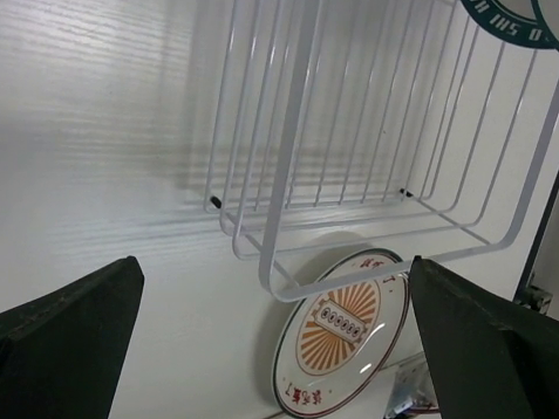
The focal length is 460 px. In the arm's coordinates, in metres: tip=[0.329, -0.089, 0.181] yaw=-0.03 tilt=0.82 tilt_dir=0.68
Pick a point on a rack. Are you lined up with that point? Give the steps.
Rack: pixel (379, 123)
Going straight down, the gripper lands at: (96, 159)
Error right in the image: about 0.259 m
Error up in the image: about -0.011 m, ignoring height (the point only appears above the landing spot because of the viewpoint)
Image right, in the arm's axes = (cos(yaw), sin(yaw)) = (cos(-0.03), sin(-0.03)) = (1.000, -0.030)
Image up, in the arm's axes = (-sin(yaw), cos(yaw)) = (0.030, 1.000)
Move = error right * image right + error up * image up = 0.259 * (1.000, -0.030) + (-0.011) * (0.030, 1.000) = (0.259, -0.019) m
New position = tip + move = (0.329, -0.089) + (0.259, -0.019) = (0.588, -0.108) m
Distance to move = sqrt(0.259^2 + (-0.019)^2) = 0.260 m
Lined up (within 0.02 m)? 0.260 >= 0.02, so no
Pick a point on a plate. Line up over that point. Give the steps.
Plate: pixel (340, 336)
Going straight down, the gripper lands at: (96, 159)
Error right in the image: about 0.226 m
Error up in the image: about -0.243 m
Image right, in the arm's axes = (cos(yaw), sin(yaw)) = (cos(-0.03), sin(-0.03)) = (1.000, -0.030)
Image up, in the arm's axes = (-sin(yaw), cos(yaw)) = (0.030, 1.000)
Move = error right * image right + error up * image up = 0.226 * (1.000, -0.030) + (-0.243) * (0.030, 1.000) = (0.219, -0.250) m
New position = tip + move = (0.329, -0.089) + (0.219, -0.250) = (0.548, -0.339) m
Distance to move = sqrt(0.219^2 + (-0.250)^2) = 0.332 m
Lined up to begin with (within 0.02 m)? 0.332 >= 0.02, so no
